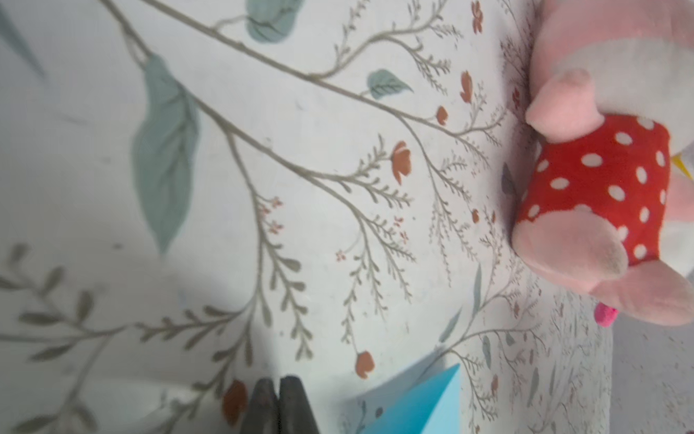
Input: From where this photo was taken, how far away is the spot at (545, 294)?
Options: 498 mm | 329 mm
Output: 329 mm
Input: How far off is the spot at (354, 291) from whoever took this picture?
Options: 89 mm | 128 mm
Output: 128 mm
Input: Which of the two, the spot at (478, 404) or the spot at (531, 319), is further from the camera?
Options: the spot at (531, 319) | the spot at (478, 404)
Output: the spot at (531, 319)
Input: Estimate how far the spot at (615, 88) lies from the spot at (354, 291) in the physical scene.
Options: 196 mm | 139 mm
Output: 196 mm
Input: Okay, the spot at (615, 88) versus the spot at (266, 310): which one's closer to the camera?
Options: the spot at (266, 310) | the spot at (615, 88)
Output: the spot at (266, 310)
